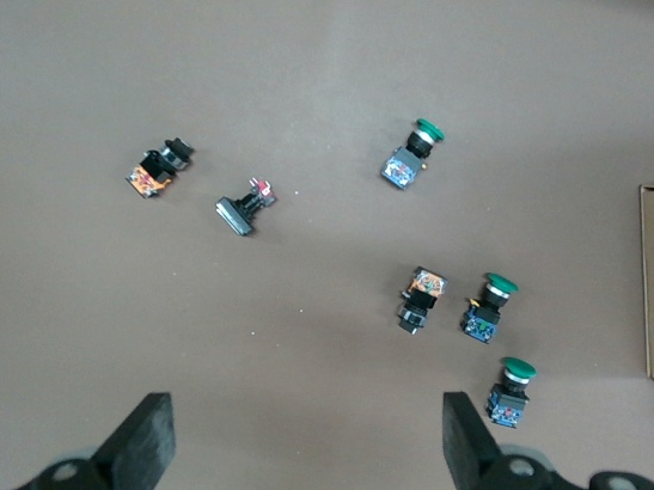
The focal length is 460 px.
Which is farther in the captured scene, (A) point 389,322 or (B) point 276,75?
(A) point 389,322

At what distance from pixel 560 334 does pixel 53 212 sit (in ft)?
2.119

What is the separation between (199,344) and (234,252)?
0.128 meters

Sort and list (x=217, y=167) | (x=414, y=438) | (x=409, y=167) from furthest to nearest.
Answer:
(x=414, y=438) > (x=217, y=167) > (x=409, y=167)

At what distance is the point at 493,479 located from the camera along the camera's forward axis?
0.329ft

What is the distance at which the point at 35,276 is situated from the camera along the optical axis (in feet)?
1.921

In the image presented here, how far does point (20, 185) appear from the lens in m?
0.570

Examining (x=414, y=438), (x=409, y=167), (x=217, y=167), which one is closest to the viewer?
(x=409, y=167)

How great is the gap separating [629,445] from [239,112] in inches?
25.38

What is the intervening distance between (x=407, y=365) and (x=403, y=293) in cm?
9.6

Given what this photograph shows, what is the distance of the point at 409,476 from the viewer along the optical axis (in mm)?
602

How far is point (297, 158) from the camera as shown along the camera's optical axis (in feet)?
1.810

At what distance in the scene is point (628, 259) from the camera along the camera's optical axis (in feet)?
1.811

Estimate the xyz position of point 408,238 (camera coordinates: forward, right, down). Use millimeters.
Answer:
(560, 99, -8)

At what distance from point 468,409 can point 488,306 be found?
441 mm

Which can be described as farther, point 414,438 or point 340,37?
point 414,438

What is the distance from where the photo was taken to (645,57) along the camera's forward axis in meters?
0.520

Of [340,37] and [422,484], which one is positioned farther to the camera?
[422,484]

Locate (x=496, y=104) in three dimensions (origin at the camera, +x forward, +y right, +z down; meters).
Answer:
(0.534, 0.199, -0.165)

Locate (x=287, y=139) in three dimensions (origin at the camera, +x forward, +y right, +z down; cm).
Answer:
(54.9, -4.7, -12.6)

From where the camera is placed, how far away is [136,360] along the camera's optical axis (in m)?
0.595

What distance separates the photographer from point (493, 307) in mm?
547

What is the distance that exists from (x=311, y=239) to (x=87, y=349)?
321mm
